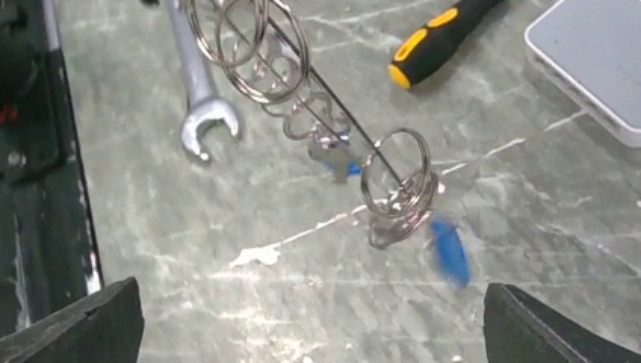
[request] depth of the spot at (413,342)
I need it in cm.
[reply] Roughly 40.2 centimeters
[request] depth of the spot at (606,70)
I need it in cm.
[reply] Roughly 40.1 centimeters
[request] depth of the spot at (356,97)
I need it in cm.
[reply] Roughly 47.8 centimeters
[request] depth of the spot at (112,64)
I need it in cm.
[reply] Roughly 56.7 centimeters
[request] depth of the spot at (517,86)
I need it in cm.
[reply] Roughly 44.0 centimeters
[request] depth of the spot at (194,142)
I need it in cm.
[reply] Roughly 50.3 centimeters
